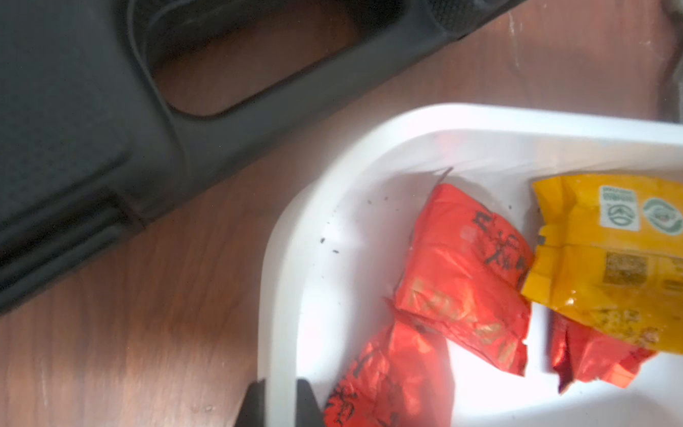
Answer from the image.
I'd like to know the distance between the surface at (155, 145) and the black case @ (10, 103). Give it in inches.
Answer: About 1.0 in apart.
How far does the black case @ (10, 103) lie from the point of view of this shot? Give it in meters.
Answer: It's roughly 0.050 m from the lens.
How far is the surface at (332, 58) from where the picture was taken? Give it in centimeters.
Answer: Depth: 9.9 cm.
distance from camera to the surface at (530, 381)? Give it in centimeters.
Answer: Approximately 19.4 cm.
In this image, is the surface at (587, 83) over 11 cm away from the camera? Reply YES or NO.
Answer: YES
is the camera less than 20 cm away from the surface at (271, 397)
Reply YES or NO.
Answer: YES
